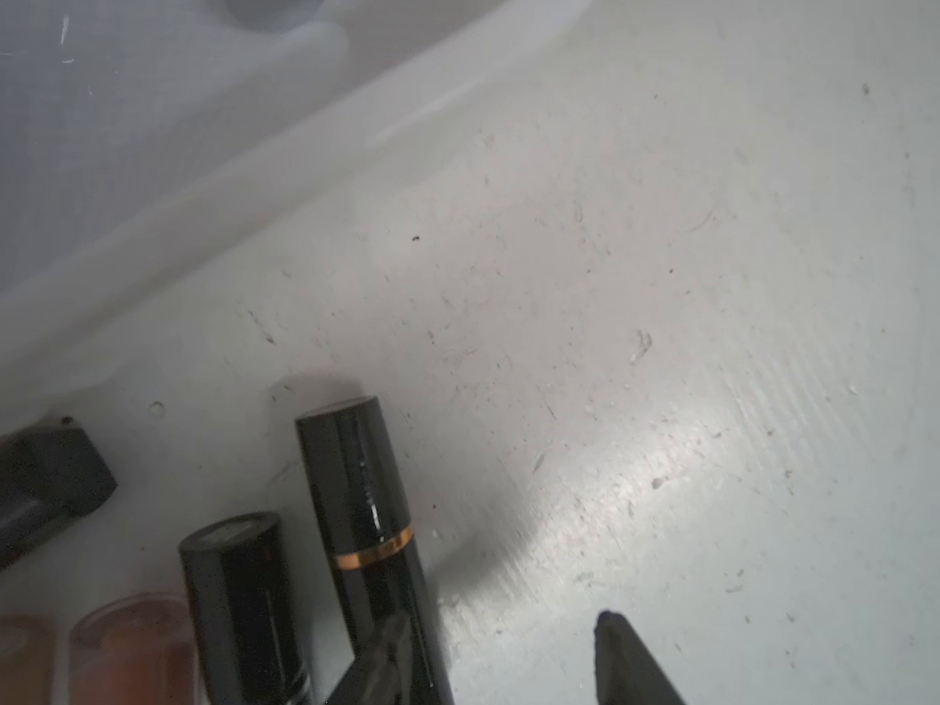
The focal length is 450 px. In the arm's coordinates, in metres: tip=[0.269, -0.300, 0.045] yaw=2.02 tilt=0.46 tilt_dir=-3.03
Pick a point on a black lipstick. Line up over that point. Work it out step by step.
Black lipstick: pixel (375, 550)
Going straight down, the gripper lands at: (462, 560)
Error right in the picture ≈ -0.021 m
Error up in the picture ≈ 0.011 m
Picture right, in the arm's axes = (cos(yaw), sin(yaw)) = (cos(2.02), sin(2.02)) = (-0.434, 0.901)
Picture up, in the arm's axes = (-sin(yaw), cos(yaw)) = (-0.901, -0.434)
Move = error right · picture right + error up · picture up = -0.021 · (-0.434, 0.901) + 0.011 · (-0.901, -0.434) = (-0.001, -0.024) m
Target = tip + move = (0.269, -0.300) + (-0.001, -0.024) = (0.268, -0.324) m
Length of the move = √((-0.001)² + (-0.024)²) = 0.024 m
Lined up before moving (within 0.02 m)? 0.024 ≥ 0.02, so no
